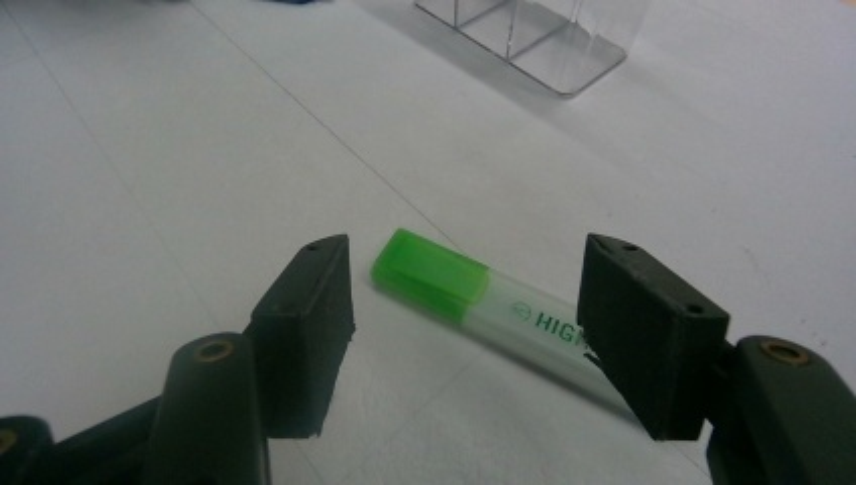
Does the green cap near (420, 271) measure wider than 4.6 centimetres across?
No
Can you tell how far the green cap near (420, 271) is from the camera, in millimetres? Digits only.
162
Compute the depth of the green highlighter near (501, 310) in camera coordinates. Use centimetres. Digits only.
15.4
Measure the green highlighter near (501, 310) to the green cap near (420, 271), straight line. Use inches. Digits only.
1.3
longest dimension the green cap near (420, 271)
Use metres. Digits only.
0.040
